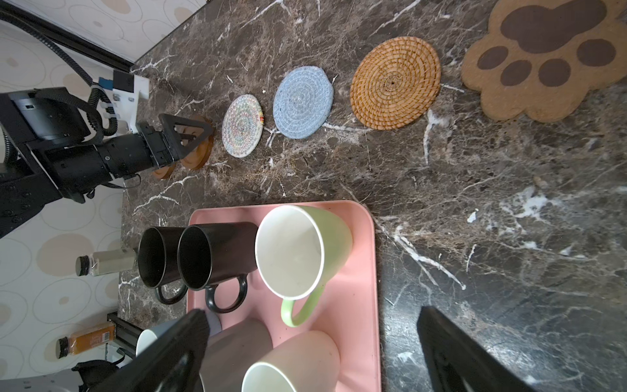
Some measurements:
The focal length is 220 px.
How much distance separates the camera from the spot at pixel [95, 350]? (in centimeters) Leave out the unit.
61.1
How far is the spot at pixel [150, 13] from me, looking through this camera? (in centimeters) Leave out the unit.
55.6
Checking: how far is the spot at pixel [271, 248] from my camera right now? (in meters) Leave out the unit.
0.236
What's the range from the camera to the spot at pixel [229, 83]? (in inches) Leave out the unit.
17.0
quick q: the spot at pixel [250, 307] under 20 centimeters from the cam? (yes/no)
No.
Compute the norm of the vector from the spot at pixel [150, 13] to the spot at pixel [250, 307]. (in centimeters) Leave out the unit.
70.7
